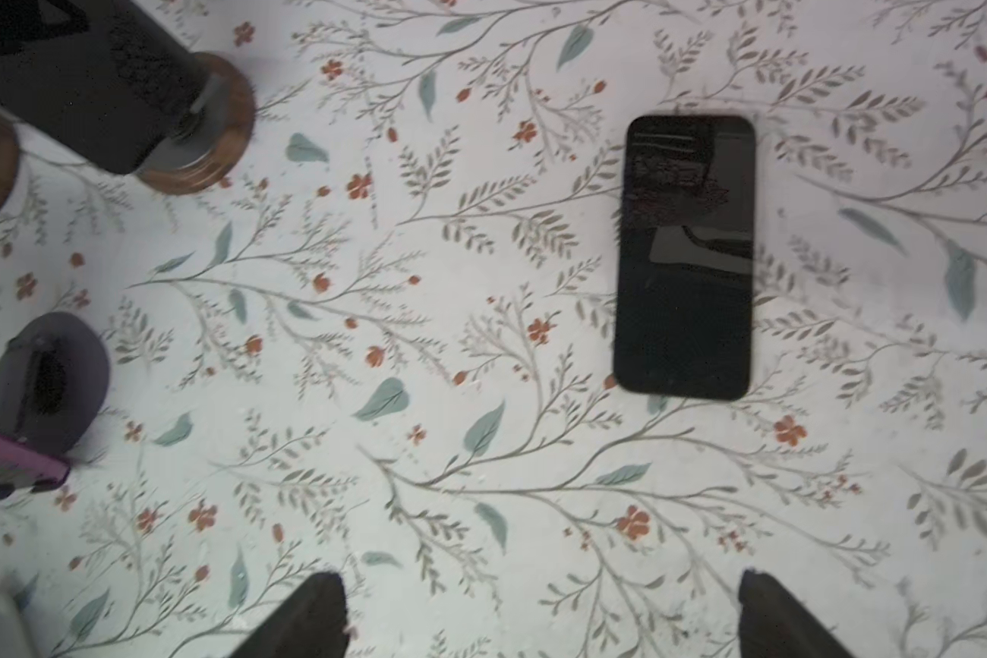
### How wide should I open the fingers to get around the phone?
0.070m

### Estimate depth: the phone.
0.276m

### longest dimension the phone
0.146m

